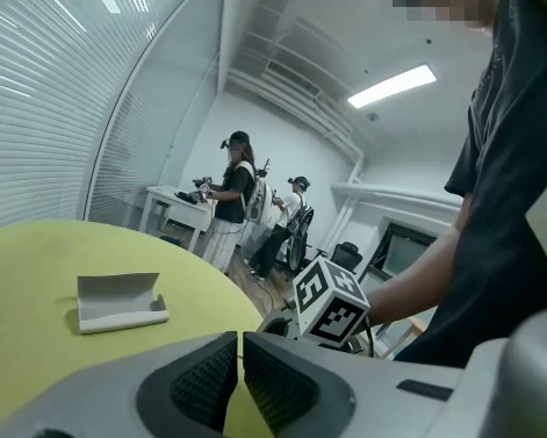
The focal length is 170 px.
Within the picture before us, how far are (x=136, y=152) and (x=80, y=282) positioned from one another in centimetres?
116.2

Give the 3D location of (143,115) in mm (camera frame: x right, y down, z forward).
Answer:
(-781, -702, 862)

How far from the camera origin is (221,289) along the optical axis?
481 mm

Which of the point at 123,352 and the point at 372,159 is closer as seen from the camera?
the point at 123,352

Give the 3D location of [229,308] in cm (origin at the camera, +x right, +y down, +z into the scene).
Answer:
(-11.2, 23.7, 41.3)

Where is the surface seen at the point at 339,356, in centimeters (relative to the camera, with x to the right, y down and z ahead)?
(3.3, 6.1, 6.6)

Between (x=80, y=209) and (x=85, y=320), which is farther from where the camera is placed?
(x=80, y=209)

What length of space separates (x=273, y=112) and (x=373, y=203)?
2.50 m

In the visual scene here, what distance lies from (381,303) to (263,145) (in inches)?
133.80

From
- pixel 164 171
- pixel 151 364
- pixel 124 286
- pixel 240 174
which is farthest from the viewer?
pixel 164 171

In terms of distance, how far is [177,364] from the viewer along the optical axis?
48 millimetres

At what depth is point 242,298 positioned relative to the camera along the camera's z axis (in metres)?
0.50

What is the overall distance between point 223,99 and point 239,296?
3515mm

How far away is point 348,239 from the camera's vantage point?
3.44 meters

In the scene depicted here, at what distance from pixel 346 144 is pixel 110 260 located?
3928 millimetres

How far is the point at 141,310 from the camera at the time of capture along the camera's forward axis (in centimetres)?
24.2

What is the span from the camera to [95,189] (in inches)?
25.03

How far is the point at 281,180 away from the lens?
348.6cm

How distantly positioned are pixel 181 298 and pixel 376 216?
3.50 metres

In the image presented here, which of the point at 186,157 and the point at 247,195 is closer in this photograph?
the point at 247,195

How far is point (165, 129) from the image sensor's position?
4.331 ft

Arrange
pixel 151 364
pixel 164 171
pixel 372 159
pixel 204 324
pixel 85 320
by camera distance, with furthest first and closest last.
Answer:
pixel 372 159 → pixel 164 171 → pixel 204 324 → pixel 85 320 → pixel 151 364

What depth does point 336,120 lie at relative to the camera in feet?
10.35
